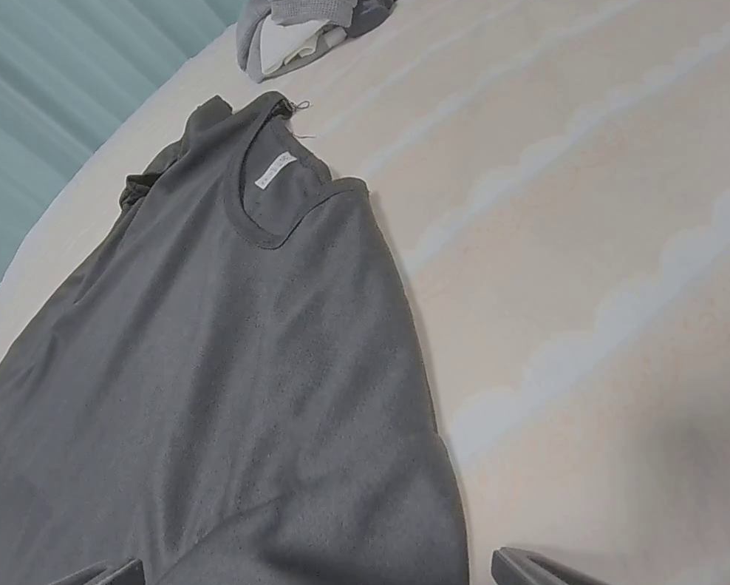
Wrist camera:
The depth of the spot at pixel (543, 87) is 18.9 cm.
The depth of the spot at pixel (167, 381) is 18.5 cm.
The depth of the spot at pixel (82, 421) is 21.0 cm.
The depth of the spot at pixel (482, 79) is 21.7 cm.
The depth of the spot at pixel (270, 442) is 13.6 cm.
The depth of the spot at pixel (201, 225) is 25.9 cm.
